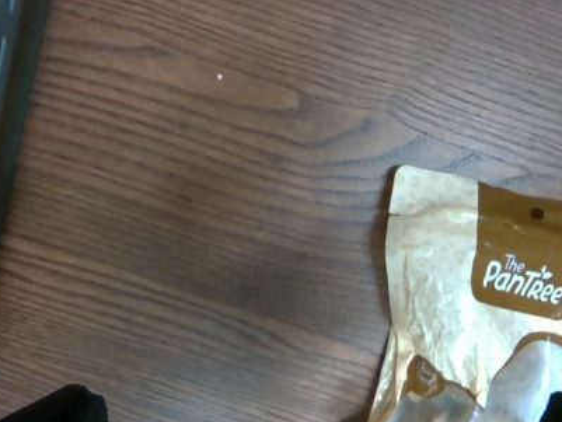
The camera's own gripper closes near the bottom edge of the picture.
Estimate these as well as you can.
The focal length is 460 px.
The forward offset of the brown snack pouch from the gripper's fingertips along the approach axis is thirteen centimetres.
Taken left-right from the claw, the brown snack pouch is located ten centimetres to the right.
